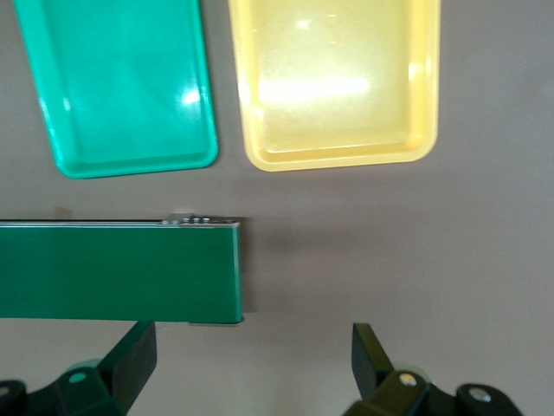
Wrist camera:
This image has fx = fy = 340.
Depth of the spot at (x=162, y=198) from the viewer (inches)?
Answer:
20.9 in
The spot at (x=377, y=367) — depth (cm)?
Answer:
11.5 cm
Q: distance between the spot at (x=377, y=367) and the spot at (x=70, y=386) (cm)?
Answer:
9.9 cm
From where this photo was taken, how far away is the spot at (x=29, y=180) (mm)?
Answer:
540 mm
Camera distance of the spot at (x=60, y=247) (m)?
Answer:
0.491 m
